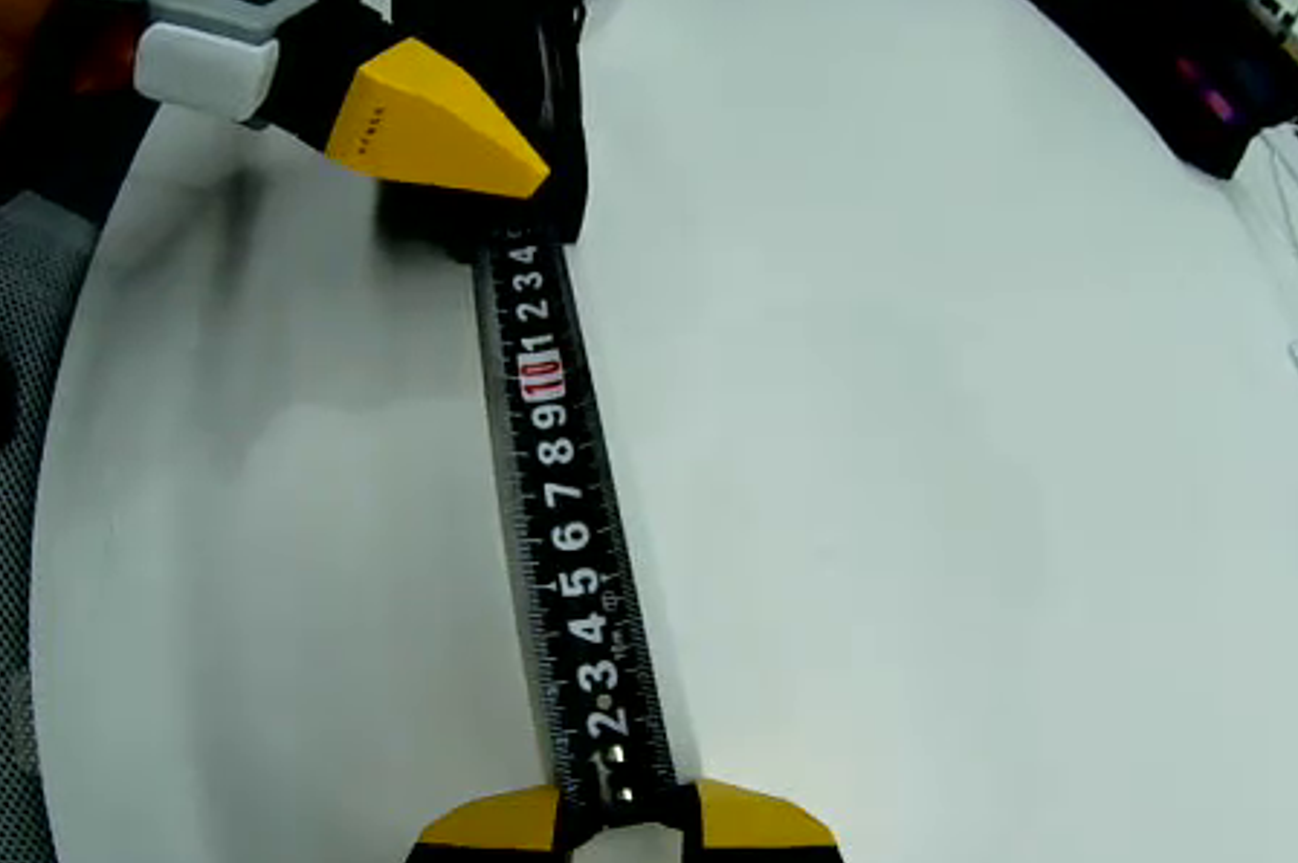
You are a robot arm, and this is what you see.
> Quick check: width of the tape measure at [572, 574], in cm? Return JSON.
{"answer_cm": 2.2}
